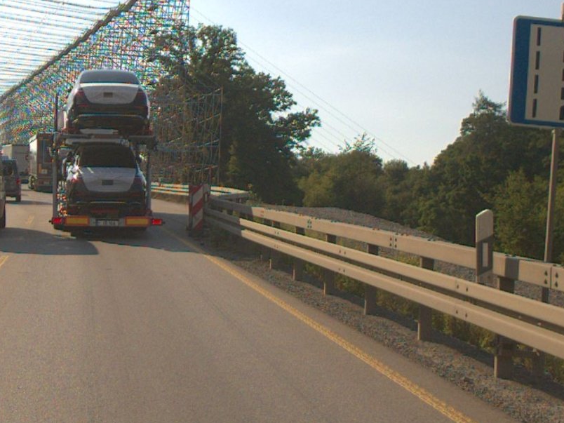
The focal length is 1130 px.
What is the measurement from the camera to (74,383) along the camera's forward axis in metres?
8.22

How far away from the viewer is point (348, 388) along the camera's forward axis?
8.37m

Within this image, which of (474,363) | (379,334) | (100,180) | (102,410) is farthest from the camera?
(100,180)

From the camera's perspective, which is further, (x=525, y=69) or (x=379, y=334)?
(x=379, y=334)

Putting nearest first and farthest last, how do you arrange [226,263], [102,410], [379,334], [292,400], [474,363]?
[102,410] < [292,400] < [474,363] < [379,334] < [226,263]

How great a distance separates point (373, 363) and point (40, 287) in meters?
6.61

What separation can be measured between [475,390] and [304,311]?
4409 millimetres

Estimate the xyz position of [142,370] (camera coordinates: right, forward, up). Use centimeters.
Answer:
(-109, 877, -118)

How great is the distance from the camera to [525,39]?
30.2ft

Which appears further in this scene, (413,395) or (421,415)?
(413,395)

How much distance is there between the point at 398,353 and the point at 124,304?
4364 millimetres

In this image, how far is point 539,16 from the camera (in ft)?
30.5

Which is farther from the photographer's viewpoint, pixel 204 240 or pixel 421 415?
pixel 204 240

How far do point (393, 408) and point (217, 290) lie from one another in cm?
733

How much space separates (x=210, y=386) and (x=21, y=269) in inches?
387

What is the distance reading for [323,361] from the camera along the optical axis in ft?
30.8

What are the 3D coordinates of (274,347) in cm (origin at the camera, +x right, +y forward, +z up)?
(-7, 1021, -115)

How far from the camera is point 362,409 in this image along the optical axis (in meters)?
7.66

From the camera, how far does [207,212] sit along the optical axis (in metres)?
28.7

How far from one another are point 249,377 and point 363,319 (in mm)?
4046

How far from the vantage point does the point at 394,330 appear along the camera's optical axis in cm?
1183

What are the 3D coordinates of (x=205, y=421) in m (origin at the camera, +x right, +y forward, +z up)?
(-0.48, 7.16, -1.25)

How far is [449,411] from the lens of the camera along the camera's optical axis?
7599 mm
